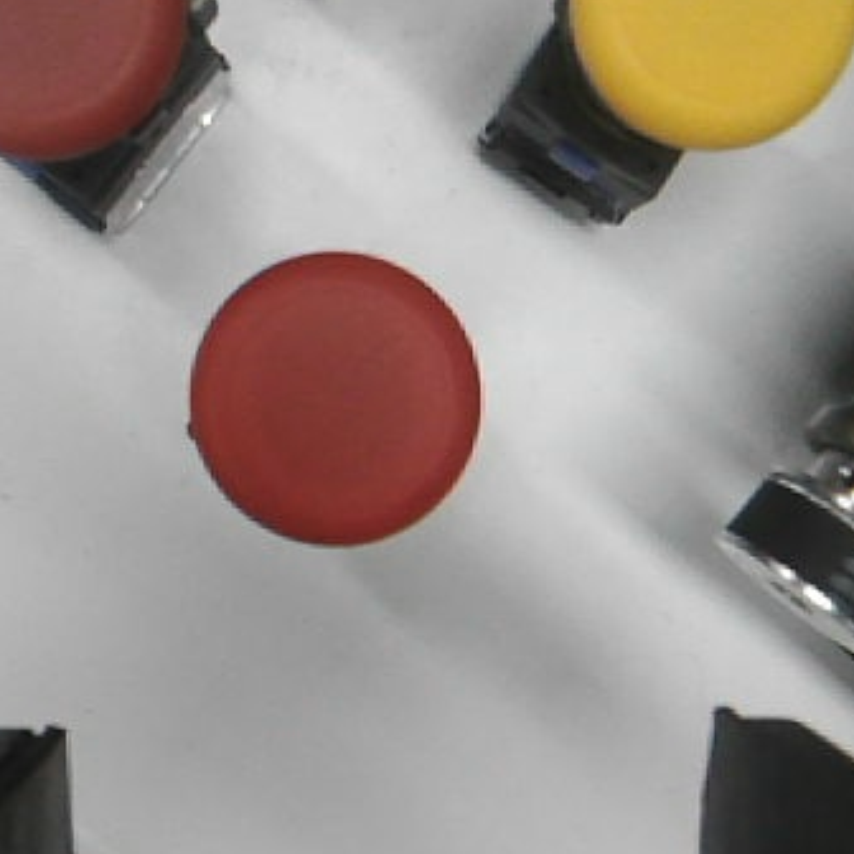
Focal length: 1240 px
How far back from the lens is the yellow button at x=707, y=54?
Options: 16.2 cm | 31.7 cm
16.2 cm
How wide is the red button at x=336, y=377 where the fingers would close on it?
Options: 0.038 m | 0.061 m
0.038 m
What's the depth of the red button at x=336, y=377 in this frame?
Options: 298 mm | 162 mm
162 mm
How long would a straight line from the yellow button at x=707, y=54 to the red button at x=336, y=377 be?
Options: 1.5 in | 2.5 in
2.5 in
